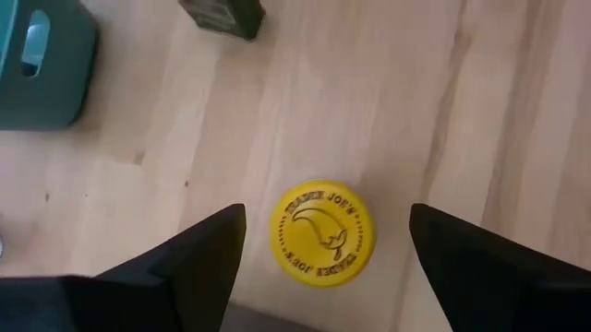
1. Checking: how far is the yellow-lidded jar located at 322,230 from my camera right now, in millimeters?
132
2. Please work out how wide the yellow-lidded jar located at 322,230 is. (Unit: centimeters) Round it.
5
